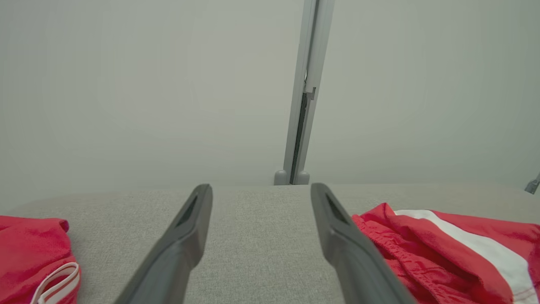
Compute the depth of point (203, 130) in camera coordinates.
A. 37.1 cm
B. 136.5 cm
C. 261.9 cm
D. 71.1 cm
D

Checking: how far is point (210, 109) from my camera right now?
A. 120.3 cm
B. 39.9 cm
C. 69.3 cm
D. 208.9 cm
C

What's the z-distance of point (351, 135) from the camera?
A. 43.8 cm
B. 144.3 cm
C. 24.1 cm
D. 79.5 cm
D

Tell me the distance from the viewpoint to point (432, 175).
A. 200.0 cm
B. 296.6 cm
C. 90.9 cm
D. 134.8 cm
C

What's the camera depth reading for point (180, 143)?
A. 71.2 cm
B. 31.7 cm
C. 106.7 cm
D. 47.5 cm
A

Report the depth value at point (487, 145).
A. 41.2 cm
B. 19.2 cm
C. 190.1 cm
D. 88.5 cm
D

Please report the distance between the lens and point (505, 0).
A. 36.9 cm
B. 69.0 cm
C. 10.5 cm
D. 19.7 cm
B

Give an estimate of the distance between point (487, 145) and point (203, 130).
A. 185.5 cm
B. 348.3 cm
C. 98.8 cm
C

